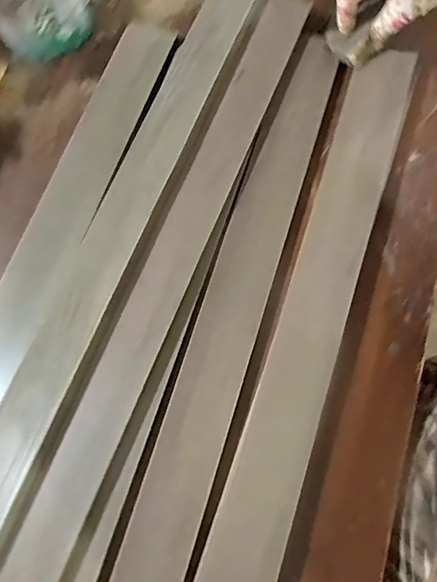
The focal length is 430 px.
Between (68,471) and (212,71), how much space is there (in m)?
0.410

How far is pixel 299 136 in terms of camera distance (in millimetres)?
453

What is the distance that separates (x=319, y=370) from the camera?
1.313 feet

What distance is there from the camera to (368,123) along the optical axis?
442 millimetres

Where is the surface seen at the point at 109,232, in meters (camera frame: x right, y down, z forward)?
(-0.106, -0.058, 0.420)

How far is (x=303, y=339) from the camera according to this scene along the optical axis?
0.405 metres

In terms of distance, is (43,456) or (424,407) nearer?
(43,456)

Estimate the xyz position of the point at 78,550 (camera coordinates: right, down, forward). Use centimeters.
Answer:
(-12.3, 22.8, 39.0)

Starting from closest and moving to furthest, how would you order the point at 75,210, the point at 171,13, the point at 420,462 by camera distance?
the point at 420,462, the point at 75,210, the point at 171,13

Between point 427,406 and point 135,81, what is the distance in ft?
1.599

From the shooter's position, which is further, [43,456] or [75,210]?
[75,210]

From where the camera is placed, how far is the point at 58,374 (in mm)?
409

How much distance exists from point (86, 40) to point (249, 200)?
27.9 cm

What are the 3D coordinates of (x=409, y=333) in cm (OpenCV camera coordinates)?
(19.2, 4.3, 42.1)

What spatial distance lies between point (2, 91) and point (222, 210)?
11.67 inches

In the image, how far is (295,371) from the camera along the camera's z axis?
402 mm

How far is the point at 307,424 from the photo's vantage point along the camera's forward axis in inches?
15.53

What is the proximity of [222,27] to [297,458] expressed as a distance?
1.440 feet

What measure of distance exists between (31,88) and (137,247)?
0.250 m

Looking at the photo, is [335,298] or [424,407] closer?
[335,298]

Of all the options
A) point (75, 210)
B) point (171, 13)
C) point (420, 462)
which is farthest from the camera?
point (171, 13)

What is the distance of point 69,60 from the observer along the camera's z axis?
1.643ft

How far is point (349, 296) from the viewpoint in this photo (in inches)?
16.16
